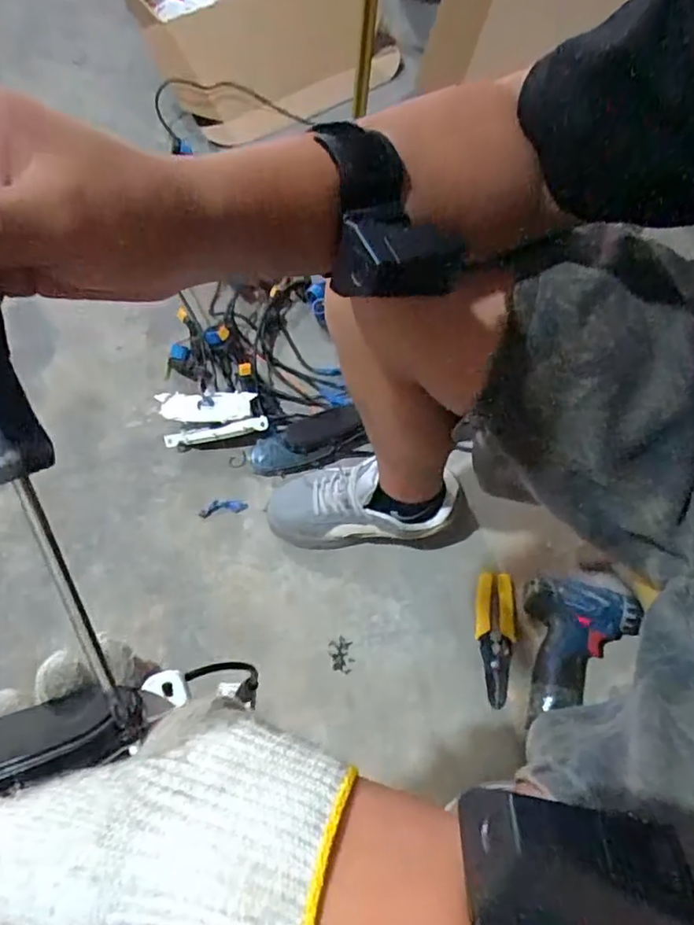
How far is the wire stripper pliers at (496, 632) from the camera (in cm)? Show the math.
Edge pixels: (497, 571), (496, 710)
True span across the view ≈ 17.9 cm
Apparent span = sqrt((497 - 496)^2 + (710 - 571)^2) = 139 px
Focal length ≈ 600 px
Depth = focal length * true span / apparent span = 600 * 17.9 / 139 = 77.3 cm
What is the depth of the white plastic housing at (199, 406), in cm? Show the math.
Edge pixels: (154, 398), (255, 398)
True span across the view ≈ 14.8 cm
Apparent span = 255 - 154 = 101 px
Depth = focal length * true span / apparent span = 600 * 14.8 / 101 = 87.9 cm
